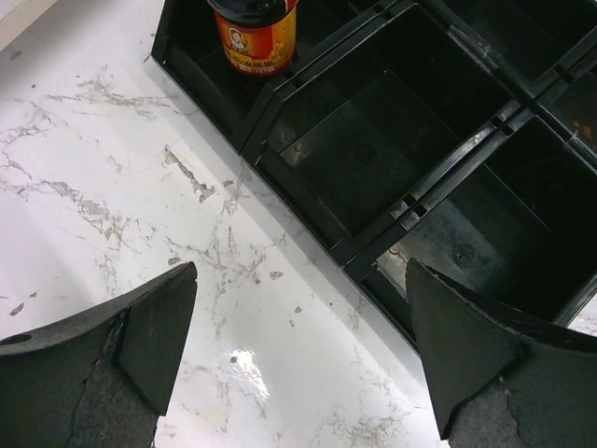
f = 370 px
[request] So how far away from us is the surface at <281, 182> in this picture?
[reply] Estimated at 28.7 cm.
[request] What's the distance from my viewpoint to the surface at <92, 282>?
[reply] Its depth is about 29.6 cm.
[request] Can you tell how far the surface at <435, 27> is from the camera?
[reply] 27.4 cm from the camera.
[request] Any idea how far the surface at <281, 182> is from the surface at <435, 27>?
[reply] The distance is about 16.5 cm.
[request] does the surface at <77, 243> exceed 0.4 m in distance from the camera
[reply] No
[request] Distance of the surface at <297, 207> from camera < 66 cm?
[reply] Yes
